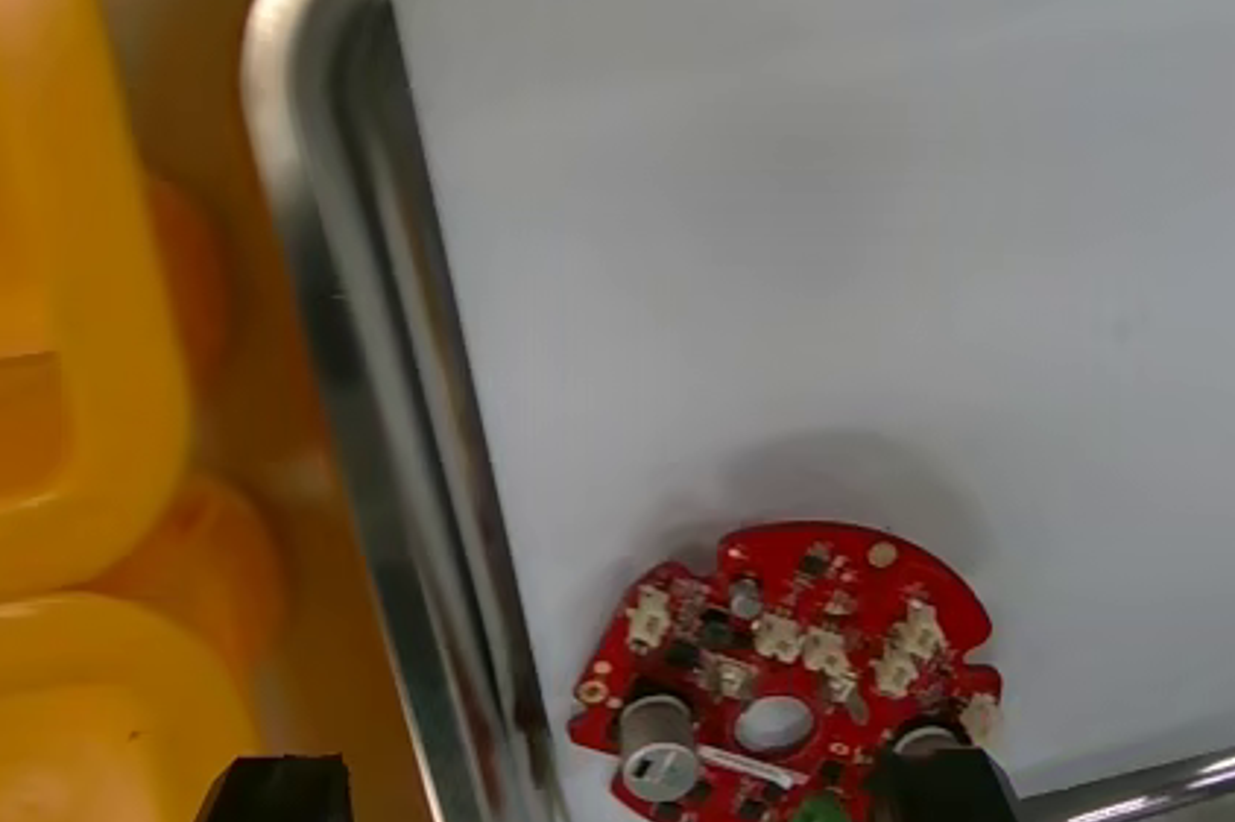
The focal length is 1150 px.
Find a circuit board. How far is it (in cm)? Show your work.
Position in the image: (782, 668)
Edges: (633, 811), (930, 555)
Size in pixels = √((930 − 633)² + (811 − 555)²) = 392 px
Physical size ≈ 9.0 cm
Depth = focal length × physical size ÷ size in pixels = 1150 × 9.0 ÷ 392 = 26.4 cm
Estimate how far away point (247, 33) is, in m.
0.20
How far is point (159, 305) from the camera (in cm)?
16.0
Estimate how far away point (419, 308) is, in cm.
22.4
